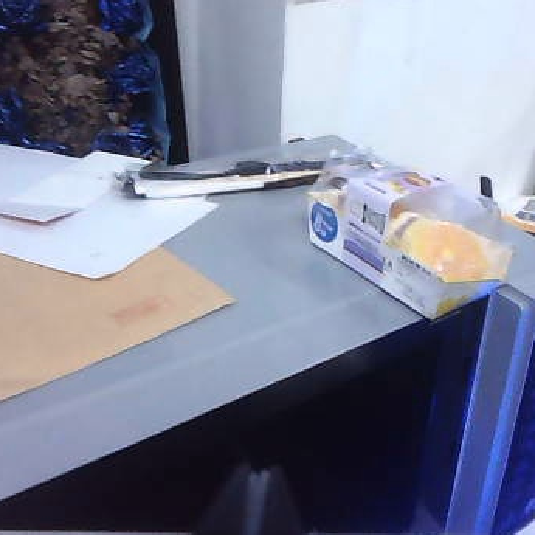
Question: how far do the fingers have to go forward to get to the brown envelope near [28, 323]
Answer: Approx. 24.6cm

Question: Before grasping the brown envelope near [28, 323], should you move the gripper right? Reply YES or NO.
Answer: NO

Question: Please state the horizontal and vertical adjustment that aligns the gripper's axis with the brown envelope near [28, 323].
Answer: Left 16.0cm; down 17.5cm

